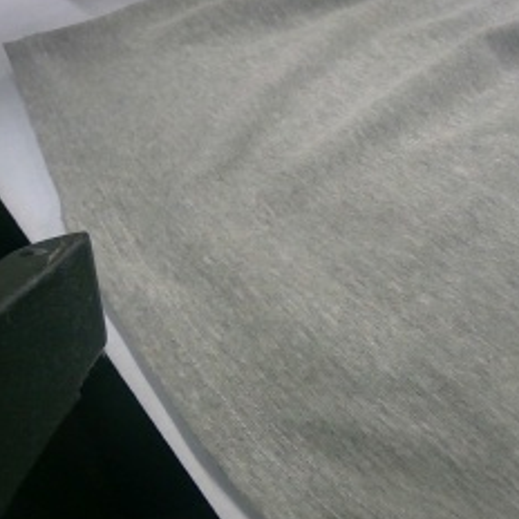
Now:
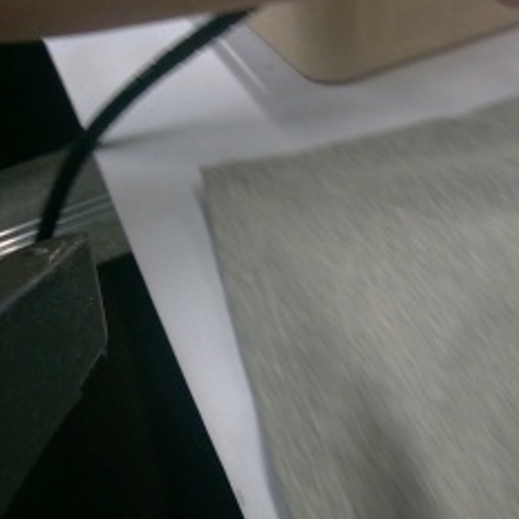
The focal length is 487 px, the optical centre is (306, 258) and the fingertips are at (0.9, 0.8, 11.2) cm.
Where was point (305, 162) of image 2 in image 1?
[104, 25]
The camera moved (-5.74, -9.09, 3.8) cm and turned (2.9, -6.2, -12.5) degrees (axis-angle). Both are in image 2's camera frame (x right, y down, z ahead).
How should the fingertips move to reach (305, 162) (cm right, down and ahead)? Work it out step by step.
Same point in image 1: (104, 25)
Lens distortion: small
With the camera's turn undone = (104, 25) rotated by (-2.9, 6.2, 12.5) degrees = (216, 31)
Disparity in y = 31 - 162 = -131 px
Pixels from centre = 31 - 258 = -227 px
Depth = (focal length · move down - pixels from centre · move ahead) / disparity = (487 · (-9.09) - (-227) · 3.8) / (-131) = (-4426.83 - (-862.6)) / (-131) = -3564.23 / (-131) = 27.2 cm
Right of the camera = (x - centre x) · depth / focal length = (305 - 306) · 27.2 / 487 = -0.1 cm
Down from the camera = (y - centre y) · depth / focal length = (162 - 258) · 27.2 / 487 = -5.4 cm
Offset = (right, down, depth) - fingertips = (-0.1, -5.4, 27.2) - (0.9, 0.8, 11.2) = (-1.0, -6.2, 16.0) cm
Between the fingers? no
